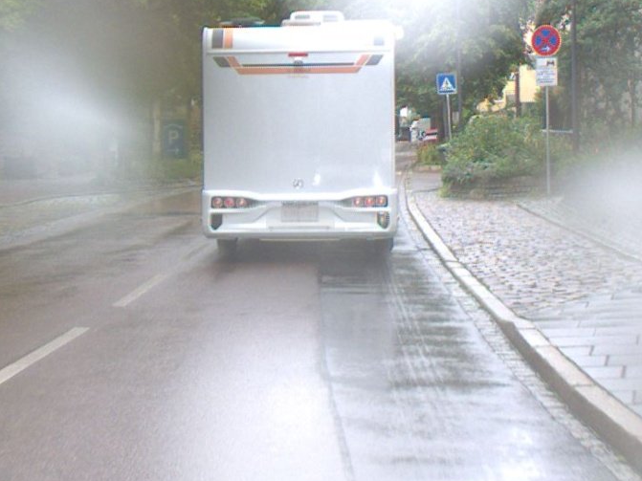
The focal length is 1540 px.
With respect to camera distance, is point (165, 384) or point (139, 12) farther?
point (139, 12)

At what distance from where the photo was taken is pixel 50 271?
16254mm

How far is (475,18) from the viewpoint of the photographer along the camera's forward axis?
196ft

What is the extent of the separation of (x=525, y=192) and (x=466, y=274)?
1517 cm

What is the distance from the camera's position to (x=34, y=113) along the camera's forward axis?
52.3 metres

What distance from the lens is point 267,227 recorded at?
1722 cm

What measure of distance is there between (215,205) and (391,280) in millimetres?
2112

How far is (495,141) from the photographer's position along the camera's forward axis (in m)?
33.4

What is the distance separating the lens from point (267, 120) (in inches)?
679

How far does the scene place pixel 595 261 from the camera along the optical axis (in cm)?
1594

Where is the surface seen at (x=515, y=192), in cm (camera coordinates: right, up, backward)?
(380, 91, -3046)

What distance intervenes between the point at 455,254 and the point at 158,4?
27825mm

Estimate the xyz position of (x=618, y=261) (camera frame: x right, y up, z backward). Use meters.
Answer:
(3.00, -0.20, -15.73)

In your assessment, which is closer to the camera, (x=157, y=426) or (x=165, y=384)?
(x=157, y=426)

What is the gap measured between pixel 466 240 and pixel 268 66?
3.84 meters

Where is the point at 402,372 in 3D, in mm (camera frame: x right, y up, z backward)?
(896, -1386, -17234)

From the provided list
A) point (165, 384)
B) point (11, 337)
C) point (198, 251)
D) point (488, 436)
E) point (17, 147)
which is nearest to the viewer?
point (488, 436)

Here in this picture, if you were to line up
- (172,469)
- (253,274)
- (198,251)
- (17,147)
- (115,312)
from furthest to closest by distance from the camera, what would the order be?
(17,147) → (198,251) → (253,274) → (115,312) → (172,469)

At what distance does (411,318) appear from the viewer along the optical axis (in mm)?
17302

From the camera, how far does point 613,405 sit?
27.3 ft

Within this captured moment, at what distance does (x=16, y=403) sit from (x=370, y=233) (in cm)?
919

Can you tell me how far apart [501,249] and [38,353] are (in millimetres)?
8698

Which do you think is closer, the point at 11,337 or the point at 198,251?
the point at 11,337
